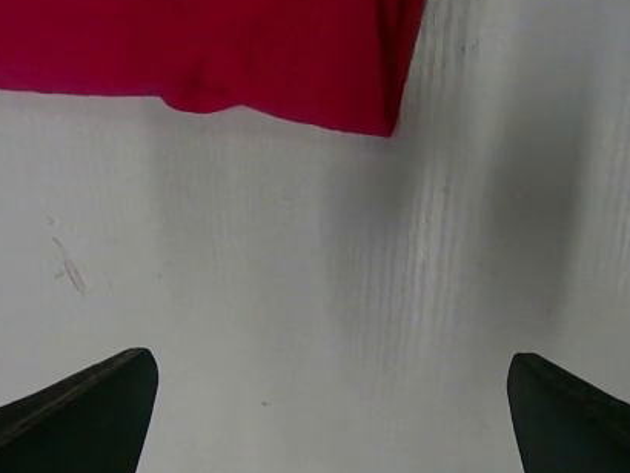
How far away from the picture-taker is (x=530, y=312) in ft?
0.693

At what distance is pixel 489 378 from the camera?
22.3 centimetres

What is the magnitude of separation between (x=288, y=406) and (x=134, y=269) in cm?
8.9

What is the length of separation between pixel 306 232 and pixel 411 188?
0.145 feet

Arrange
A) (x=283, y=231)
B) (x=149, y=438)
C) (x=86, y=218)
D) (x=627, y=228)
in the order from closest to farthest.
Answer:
(x=627, y=228) < (x=283, y=231) < (x=86, y=218) < (x=149, y=438)

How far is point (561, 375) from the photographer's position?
11.6cm

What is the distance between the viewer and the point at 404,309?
0.746ft

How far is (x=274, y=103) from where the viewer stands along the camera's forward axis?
0.213m

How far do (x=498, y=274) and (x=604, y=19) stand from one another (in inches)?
3.43

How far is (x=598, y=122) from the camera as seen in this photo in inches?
7.40

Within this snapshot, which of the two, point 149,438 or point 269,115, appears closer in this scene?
point 269,115

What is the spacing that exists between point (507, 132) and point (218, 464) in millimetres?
198

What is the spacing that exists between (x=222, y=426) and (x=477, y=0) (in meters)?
0.203

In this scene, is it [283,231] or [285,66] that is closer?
[285,66]

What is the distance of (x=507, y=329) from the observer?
0.707ft

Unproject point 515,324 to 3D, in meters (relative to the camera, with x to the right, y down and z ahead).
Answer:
(0.074, 0.032, 0.214)

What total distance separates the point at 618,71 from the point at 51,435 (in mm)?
181

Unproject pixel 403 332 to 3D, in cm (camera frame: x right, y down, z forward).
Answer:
(3.4, 3.7, 23.0)

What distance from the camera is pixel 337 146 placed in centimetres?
21.9

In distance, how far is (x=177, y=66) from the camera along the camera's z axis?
0.721 ft

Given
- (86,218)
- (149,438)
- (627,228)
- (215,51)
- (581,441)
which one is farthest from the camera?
(149,438)

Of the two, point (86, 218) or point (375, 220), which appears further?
point (86, 218)

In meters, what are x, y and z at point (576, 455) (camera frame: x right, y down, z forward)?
(0.046, 0.038, 0.099)
